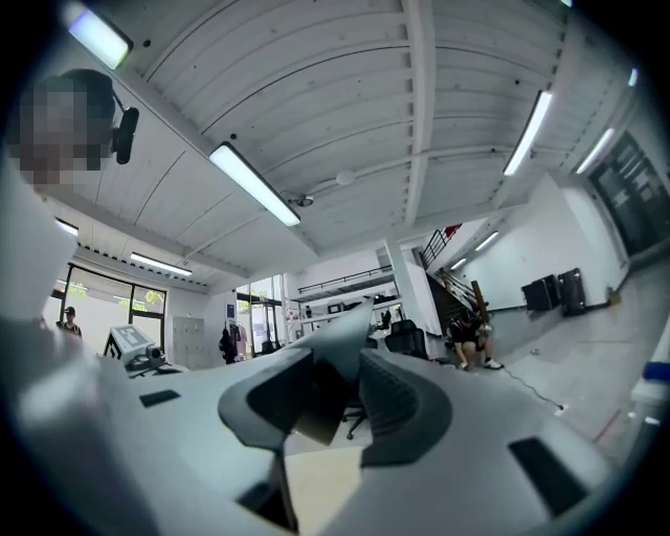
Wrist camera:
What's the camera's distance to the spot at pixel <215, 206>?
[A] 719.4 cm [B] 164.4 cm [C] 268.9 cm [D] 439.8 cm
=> B
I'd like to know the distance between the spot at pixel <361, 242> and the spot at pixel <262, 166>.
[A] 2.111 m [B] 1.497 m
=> A
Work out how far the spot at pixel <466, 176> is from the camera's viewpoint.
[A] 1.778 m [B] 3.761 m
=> A
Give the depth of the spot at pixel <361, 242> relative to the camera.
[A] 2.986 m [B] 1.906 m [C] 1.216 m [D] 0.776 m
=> A
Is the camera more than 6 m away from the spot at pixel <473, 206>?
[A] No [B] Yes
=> A
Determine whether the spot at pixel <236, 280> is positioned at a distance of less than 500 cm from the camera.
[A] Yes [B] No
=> A
